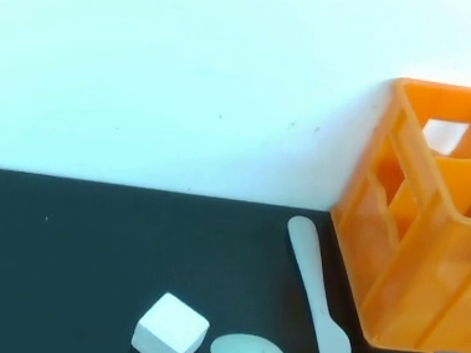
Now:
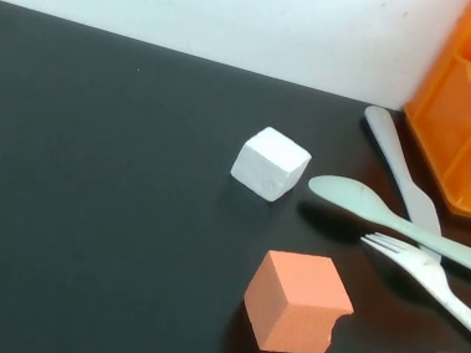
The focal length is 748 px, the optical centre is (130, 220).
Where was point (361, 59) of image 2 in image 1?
[280, 170]
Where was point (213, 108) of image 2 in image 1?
[122, 255]
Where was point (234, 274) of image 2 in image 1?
out of view
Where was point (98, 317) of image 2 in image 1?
out of view
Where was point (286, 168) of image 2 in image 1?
[179, 348]
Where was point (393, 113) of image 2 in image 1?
[319, 219]
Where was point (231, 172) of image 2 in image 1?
[132, 342]
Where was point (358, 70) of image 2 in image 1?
[279, 180]
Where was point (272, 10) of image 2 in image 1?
[180, 138]
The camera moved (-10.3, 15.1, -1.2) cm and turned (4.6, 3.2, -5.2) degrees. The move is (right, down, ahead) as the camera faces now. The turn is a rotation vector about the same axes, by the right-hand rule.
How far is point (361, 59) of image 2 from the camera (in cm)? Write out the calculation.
In image 1: (280, 170)
Lens distortion: small
With the camera's turn undone = (280, 170) rotated by (-4.6, -3.2, 5.2) degrees = (238, 242)
Disparity in y = 242 - 59 = 183 px
Pixels from centre = 242 - 220 = 22 px
Depth = (focal length × move down - pixels from centre × move ahead) / disparity = (748 × 15.1 - 22 × (-1.2)) / 183 = (11294.8 - (-26.4)) / 183 = 11321.2 / 183 = 61.9 cm
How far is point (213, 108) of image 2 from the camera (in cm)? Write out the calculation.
In image 1: (122, 255)
Lens distortion: small
With the camera's turn undone = (122, 255) rotated by (-4.6, -3.2, 5.2) degrees = (74, 313)
Disparity in y = 313 - 108 = 205 px
Pixels from centre = 313 - 220 = 93 px
Depth = (focal length × move down - pixels from centre × move ahead) / disparity = (748 × 15.1 - 93 × (-1.2)) / 205 = (11294.8 - (-111.6)) / 205 = 11406.4 / 205 = 55.6 cm
